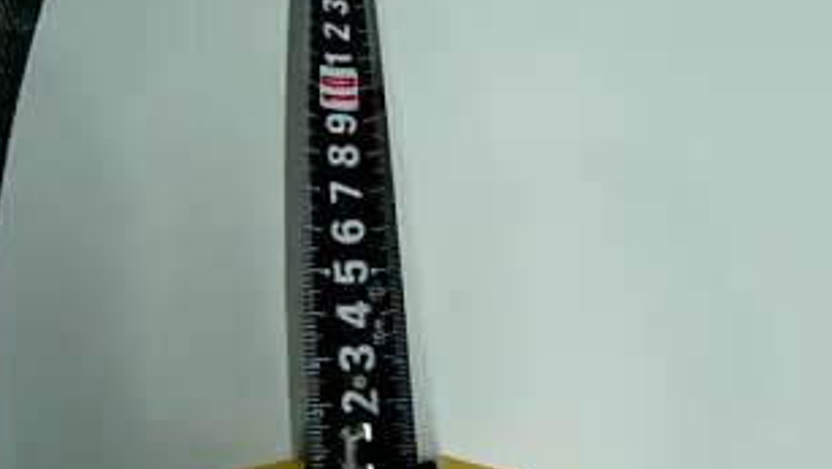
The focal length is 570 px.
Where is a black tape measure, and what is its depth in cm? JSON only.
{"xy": [359, 429], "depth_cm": 10.9}
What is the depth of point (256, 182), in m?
0.15
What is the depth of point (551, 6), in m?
0.17
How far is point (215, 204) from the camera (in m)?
0.15
